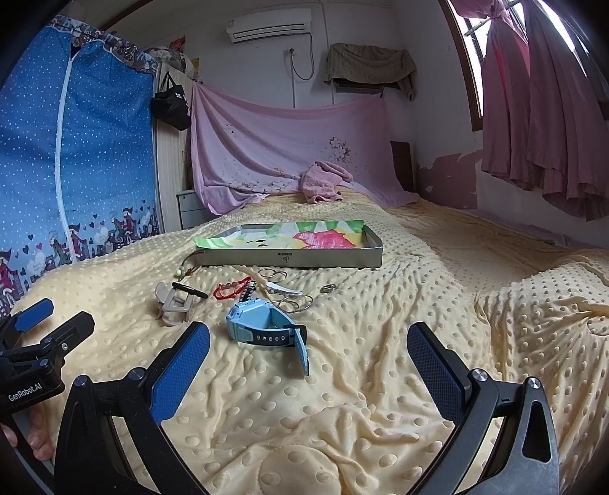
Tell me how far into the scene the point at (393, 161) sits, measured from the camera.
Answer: 177.8 centimetres
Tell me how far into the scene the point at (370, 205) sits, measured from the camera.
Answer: 116.2 centimetres
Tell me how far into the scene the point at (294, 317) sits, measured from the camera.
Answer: 25.3 centimetres
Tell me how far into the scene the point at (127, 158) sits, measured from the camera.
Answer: 87.3 centimetres
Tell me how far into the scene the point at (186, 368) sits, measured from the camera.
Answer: 8.1 centimetres
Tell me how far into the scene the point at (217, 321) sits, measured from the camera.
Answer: 25.4 centimetres
